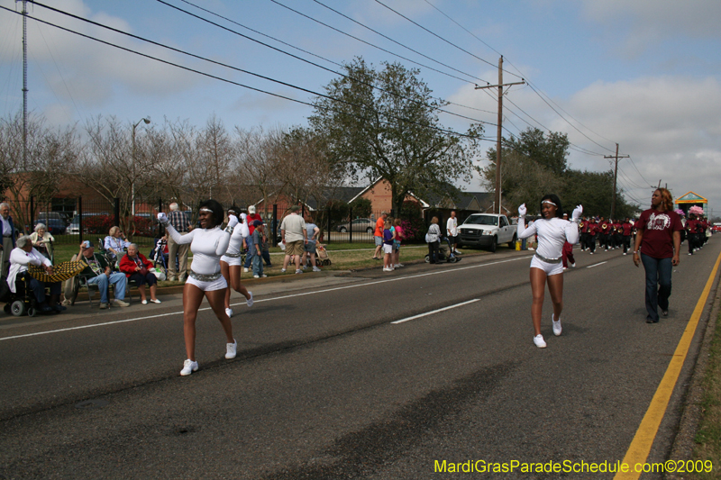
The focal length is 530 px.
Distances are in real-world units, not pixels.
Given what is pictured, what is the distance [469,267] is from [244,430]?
15468mm

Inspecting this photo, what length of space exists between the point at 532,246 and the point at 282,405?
1096 inches

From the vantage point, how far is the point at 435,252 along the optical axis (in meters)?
20.0

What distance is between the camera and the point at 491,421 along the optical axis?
427 centimetres

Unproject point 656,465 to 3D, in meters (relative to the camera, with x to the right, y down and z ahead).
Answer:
(1.98, 1.51, 3.58)

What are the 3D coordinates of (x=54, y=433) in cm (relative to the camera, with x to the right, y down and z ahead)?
(-234, 148, 409)

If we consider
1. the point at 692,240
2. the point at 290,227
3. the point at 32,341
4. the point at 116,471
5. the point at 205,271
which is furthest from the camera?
the point at 692,240

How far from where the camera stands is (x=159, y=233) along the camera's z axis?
22.4 m

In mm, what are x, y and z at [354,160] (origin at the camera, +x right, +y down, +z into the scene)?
(-346, -4689, 31594)

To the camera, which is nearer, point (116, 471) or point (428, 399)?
point (116, 471)

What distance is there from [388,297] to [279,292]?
2.67 metres

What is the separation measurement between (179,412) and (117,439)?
621 millimetres

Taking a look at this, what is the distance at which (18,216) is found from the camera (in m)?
22.8

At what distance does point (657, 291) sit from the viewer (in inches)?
340

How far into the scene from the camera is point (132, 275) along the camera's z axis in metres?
10.5

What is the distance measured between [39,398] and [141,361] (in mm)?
1304

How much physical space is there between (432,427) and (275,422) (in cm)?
124

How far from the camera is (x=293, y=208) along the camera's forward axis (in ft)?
44.2

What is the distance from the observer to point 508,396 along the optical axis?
4871 millimetres

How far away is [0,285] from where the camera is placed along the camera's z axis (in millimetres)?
9445

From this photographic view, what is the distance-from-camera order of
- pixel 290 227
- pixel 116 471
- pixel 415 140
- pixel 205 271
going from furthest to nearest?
pixel 415 140, pixel 290 227, pixel 205 271, pixel 116 471

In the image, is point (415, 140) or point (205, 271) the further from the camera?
point (415, 140)

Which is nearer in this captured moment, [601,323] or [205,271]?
[205,271]
